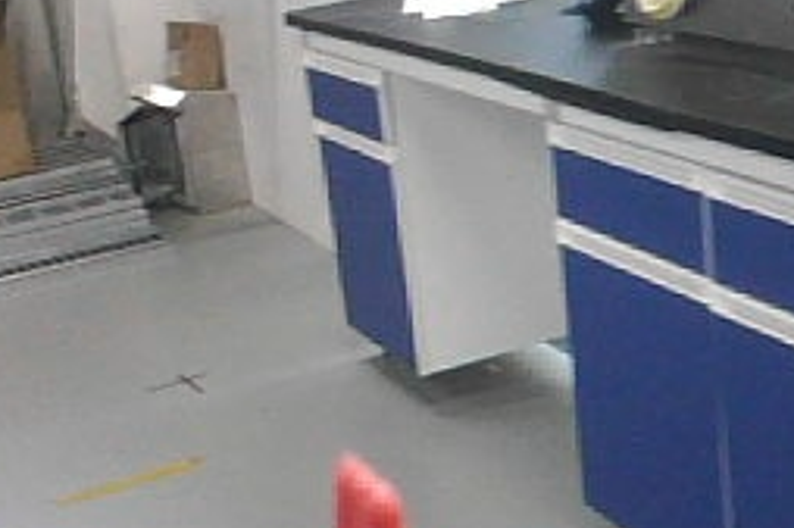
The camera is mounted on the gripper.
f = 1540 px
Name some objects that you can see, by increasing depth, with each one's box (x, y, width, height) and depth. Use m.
blue and white cabinet: [303, 44, 263, 331], 2.822 m
cardboard box: [166, 22, 59, 69], 4.538 m

